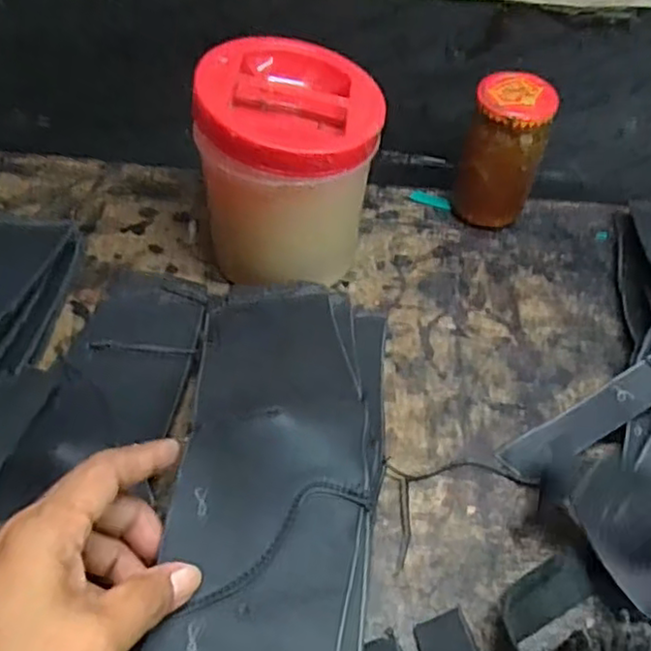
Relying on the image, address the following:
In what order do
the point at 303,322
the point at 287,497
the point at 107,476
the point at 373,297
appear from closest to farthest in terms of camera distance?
the point at 107,476
the point at 287,497
the point at 303,322
the point at 373,297

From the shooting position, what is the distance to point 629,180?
626 millimetres

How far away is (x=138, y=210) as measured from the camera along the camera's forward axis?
570 mm

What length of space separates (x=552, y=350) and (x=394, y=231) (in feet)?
0.531

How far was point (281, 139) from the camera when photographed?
16.24 inches

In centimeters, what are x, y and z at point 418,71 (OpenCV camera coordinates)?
(7.8, -21.1, 57.0)

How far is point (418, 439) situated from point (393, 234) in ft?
0.643

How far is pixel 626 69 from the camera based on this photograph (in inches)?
21.99

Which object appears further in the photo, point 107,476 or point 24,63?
point 24,63

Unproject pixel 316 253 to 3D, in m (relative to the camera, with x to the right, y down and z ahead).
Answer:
(-0.006, -0.051, 0.484)

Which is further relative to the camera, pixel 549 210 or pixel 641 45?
pixel 549 210

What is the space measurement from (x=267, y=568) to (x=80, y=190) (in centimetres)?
40.7

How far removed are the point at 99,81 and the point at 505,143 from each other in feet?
1.173

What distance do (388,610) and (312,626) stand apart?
88 millimetres

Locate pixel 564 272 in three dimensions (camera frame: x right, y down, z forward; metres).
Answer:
(0.191, -0.042, 0.550)

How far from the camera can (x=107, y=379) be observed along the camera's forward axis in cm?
43.1

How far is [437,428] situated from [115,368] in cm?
21.0

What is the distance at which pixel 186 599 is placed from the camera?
279 millimetres

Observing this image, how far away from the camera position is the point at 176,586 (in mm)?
276

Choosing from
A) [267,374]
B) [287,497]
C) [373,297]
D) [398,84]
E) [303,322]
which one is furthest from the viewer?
[398,84]

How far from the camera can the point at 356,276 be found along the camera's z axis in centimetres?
53.2

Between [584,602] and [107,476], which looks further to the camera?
[584,602]

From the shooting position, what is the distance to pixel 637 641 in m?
0.325
